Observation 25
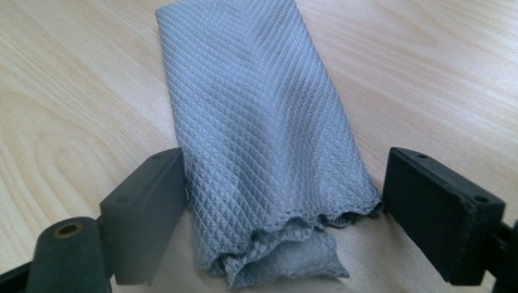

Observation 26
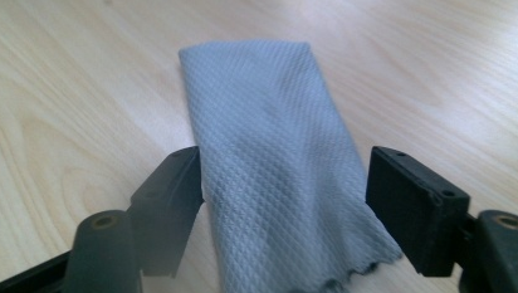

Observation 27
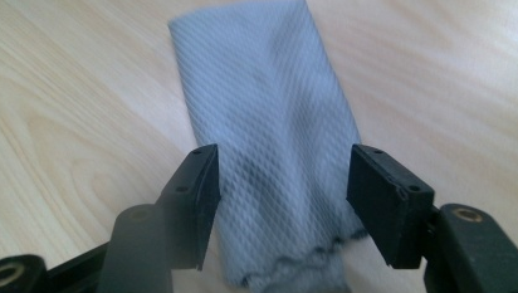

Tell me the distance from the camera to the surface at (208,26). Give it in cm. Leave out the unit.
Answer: 13.9
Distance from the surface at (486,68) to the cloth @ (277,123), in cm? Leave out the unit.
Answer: 11.5
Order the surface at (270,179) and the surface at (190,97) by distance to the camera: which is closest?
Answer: surface at (270,179)
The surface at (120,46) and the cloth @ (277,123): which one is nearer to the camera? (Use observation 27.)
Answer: cloth @ (277,123)
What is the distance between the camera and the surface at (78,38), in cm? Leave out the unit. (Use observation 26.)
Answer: 16.4
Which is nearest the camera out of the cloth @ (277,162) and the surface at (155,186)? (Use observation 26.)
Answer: surface at (155,186)
